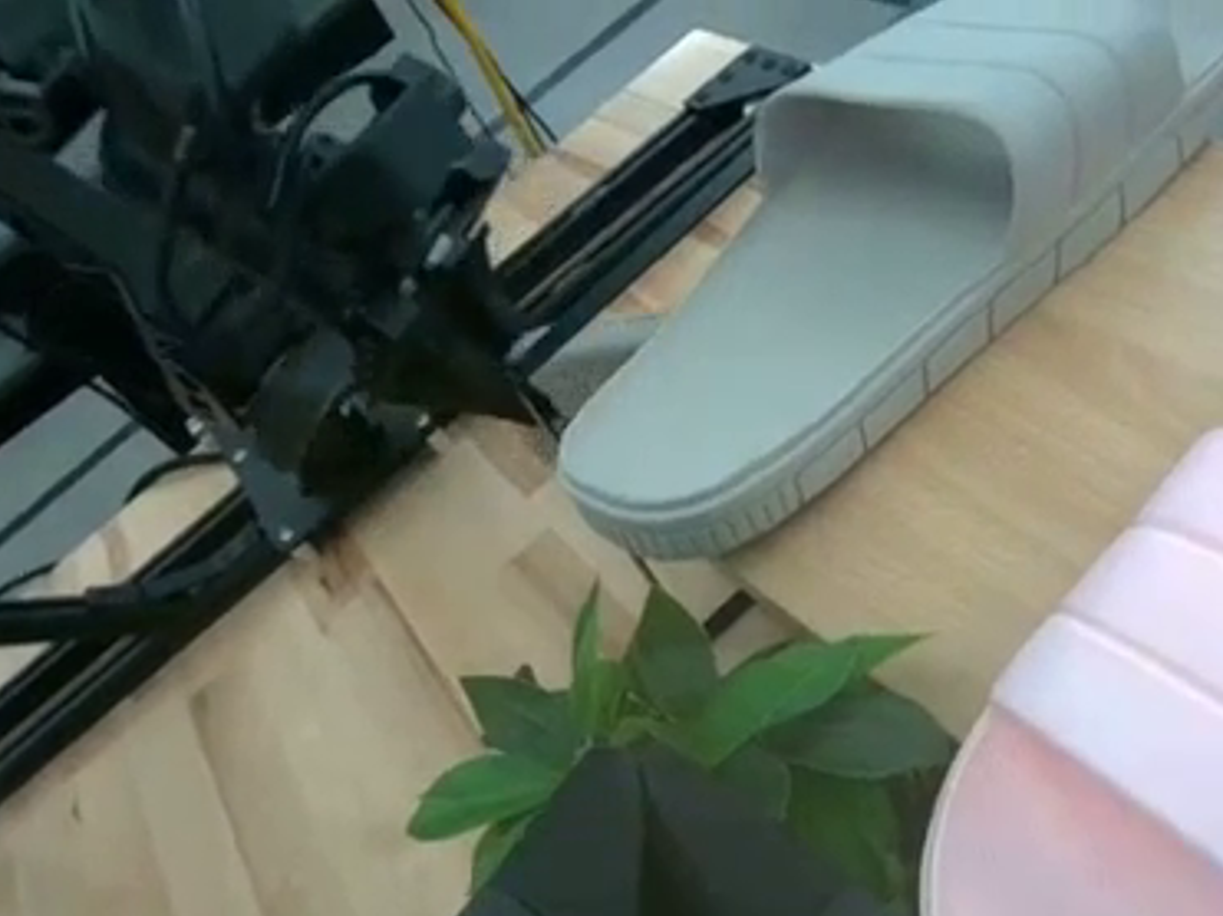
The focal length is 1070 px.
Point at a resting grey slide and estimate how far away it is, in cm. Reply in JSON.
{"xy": [964, 149], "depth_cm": 29.0}
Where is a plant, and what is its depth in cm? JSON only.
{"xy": [809, 739], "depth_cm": 23.6}
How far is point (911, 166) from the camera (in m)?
0.306
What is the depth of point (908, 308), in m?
0.297
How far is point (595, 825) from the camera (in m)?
0.084
